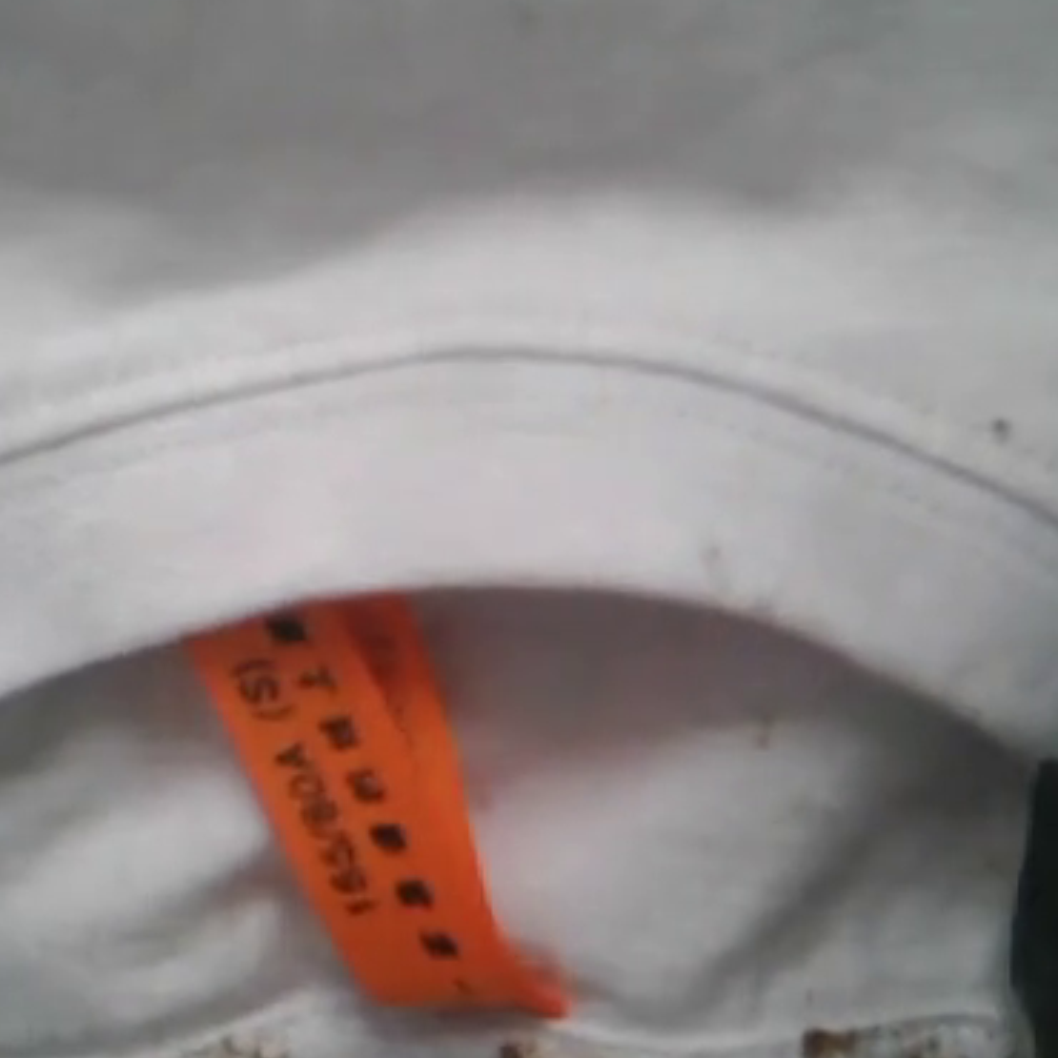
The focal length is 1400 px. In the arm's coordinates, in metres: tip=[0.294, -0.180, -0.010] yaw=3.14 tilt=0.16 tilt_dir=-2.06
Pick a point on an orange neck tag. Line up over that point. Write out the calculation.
Orange neck tag: pixel (367, 793)
Spot straight below the gripper: (482, 852)
Offset right in the picture ≈ -0.009 m
Offset up in the picture ≈ 0.005 m
Picture right, in the arm's axes = (cos(yaw), sin(yaw)) = (cos(3.14), sin(3.14)) = (-1.000, 0.002)
Picture up, in the arm's axes = (-sin(yaw), cos(yaw)) = (-0.002, -1.000)
Move = offset right · picture right + offset up · picture up = -0.009 · (-1.000, 0.002) + 0.005 · (-0.002, -1.000) = (0.009, -0.005) m
New position = tip + move = (0.294, -0.180) + (0.009, -0.005) = (0.303, -0.185) m
Length of the move = √(0.009² + (-0.005)²) = 0.010 m
Lined up before the move (within 0.02 m)? 0.010 < 0.02, so yes
